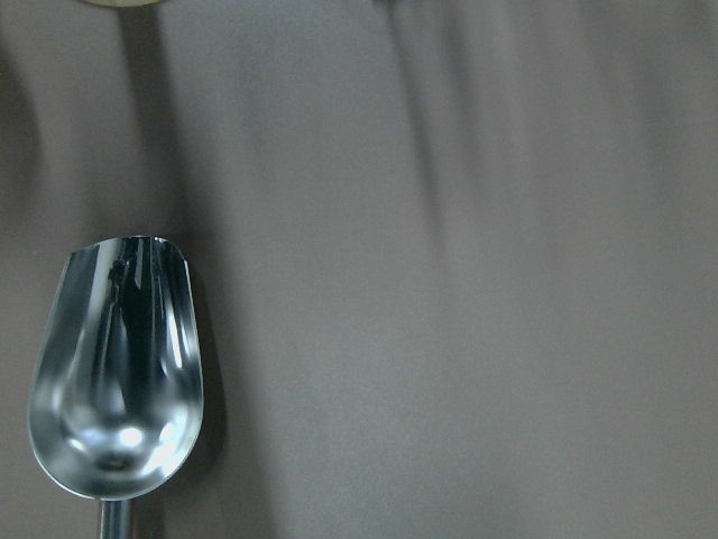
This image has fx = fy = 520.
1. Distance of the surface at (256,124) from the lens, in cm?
31.9 centimetres
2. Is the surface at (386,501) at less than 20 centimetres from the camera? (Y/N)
N
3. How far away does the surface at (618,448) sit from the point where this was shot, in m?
0.345 metres
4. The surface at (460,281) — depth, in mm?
332 millimetres
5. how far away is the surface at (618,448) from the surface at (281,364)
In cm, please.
23.1 centimetres
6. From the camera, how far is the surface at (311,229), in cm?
32.6 centimetres
